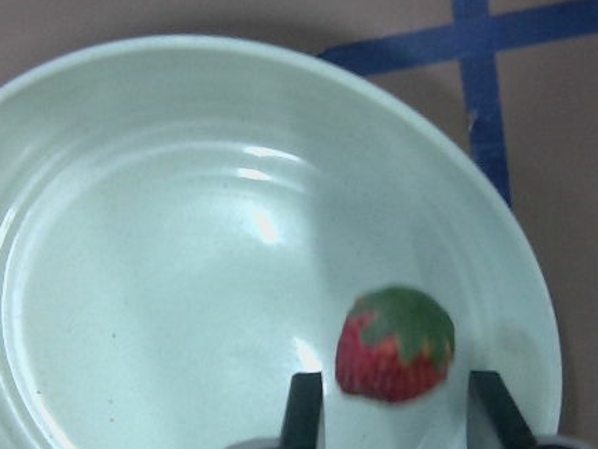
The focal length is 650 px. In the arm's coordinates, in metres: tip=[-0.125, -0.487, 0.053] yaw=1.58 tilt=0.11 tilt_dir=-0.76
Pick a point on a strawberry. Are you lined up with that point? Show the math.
Strawberry: pixel (393, 355)
Where the gripper would land: (400, 371)
Error right in the picture ≈ -0.002 m
Error up in the picture ≈ 0.004 m
Picture right, in the arm's axes = (cos(yaw), sin(yaw)) = (cos(1.58), sin(1.58)) = (-0.009, 1.000)
Picture up, in the arm's axes = (-sin(yaw), cos(yaw)) = (-1.000, -0.009)
Move = error right × picture right + error up × picture up = -0.002 × (-0.009, 1.000) + 0.004 × (-1.000, -0.009) = (-0.004, -0.002) m
Goal = tip + move = (-0.125, -0.487) + (-0.004, -0.002) = (-0.129, -0.489) m
Distance to move = √((-0.004)² + (-0.002)²) = 0.004 m
Lined up (within 0.02 m)? 0.004 < 0.02, so yes
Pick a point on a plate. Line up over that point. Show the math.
Plate: pixel (144, 236)
Where the gripper would land: (400, 371)
Error right in the picture ≈ -0.080 m
Error up in the picture ≈ 0.032 m
Picture right, in the arm's axes = (cos(yaw), sin(yaw)) = (cos(1.58), sin(1.58)) = (-0.009, 1.000)
Picture up, in the arm's axes = (-sin(yaw), cos(yaw)) = (-1.000, -0.009)
Move = error right × picture right + error up × picture up = -0.080 × (-0.009, 1.000) + 0.032 × (-1.000, -0.009) = (-0.031, -0.080) m
Goal = tip + move = (-0.125, -0.487) + (-0.031, -0.080) = (-0.156, -0.567) m
Distance to move = √((-0.031)² + (-0.080)²) = 0.086 m
Lined up before the move (within 0.02 m)? 0.086 ≥ 0.02, so no
